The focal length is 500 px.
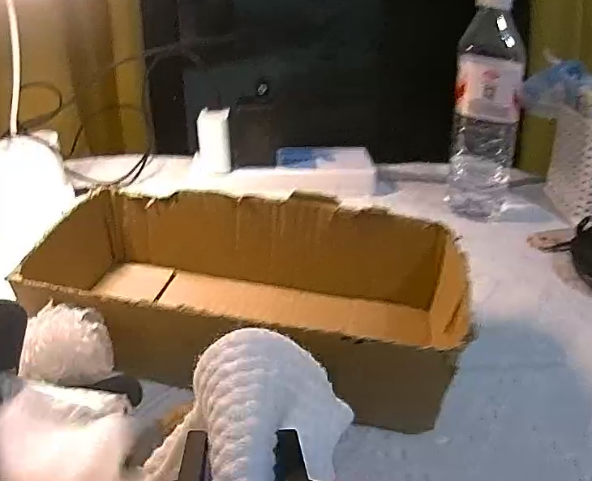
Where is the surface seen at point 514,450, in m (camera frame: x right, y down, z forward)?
(0.128, 0.113, 0.246)

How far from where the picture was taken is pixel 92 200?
0.355m

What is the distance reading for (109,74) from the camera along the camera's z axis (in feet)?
2.106

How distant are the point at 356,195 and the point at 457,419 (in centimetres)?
28.7

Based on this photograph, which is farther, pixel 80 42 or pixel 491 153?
pixel 80 42

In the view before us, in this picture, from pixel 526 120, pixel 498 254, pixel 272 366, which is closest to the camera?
pixel 272 366

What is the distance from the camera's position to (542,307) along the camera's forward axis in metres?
0.359

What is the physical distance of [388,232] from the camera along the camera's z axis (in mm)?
335

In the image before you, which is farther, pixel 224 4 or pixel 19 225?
pixel 224 4

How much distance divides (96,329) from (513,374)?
25.6 centimetres

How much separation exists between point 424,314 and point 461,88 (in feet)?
0.710

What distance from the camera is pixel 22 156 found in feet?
1.463

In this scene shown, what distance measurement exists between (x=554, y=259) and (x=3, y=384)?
439 mm

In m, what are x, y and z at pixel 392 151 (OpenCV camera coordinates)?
(0.210, -0.195, 1.059)

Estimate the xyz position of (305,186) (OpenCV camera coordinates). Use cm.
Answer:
(1.0, -5.5, 50.3)

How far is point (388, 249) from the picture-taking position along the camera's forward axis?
0.339 m

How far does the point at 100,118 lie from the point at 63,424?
0.576 meters

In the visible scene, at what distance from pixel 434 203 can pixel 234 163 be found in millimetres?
207

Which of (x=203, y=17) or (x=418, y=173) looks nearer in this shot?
(x=418, y=173)

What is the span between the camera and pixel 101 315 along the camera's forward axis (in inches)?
9.88

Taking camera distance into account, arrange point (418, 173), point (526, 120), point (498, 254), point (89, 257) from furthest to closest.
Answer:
point (526, 120)
point (418, 173)
point (498, 254)
point (89, 257)

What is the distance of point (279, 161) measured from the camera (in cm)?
51.0

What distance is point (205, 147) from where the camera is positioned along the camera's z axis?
48.0cm
